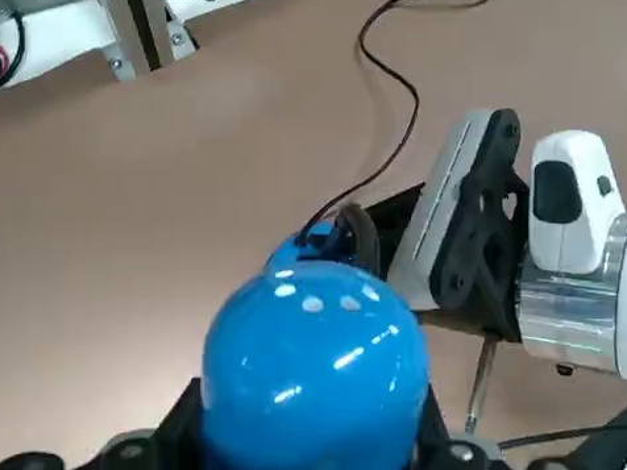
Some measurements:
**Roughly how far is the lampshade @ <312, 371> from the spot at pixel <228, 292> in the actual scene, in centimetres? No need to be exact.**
33 centimetres

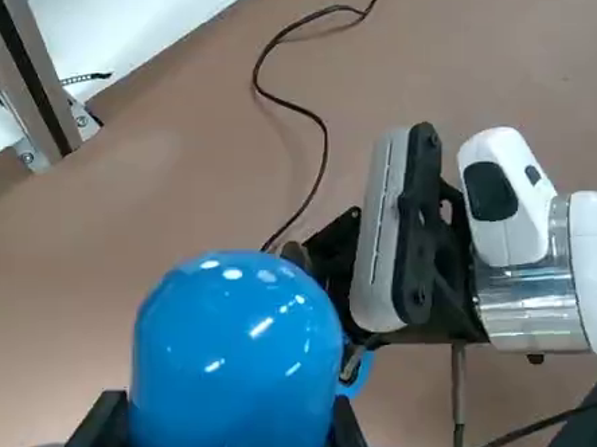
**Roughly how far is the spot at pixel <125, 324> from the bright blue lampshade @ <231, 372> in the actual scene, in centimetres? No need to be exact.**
35 centimetres

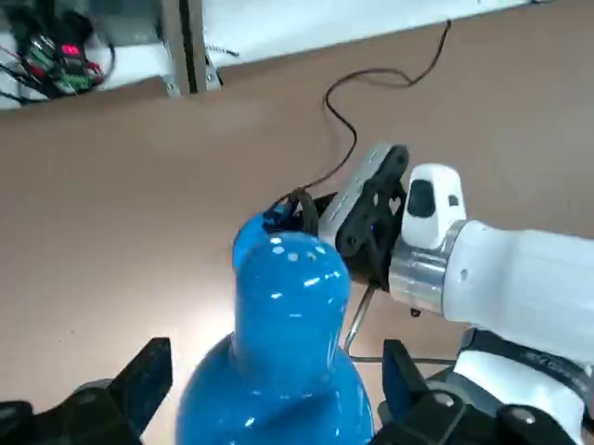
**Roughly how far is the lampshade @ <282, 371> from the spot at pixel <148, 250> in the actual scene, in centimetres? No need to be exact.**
38 centimetres

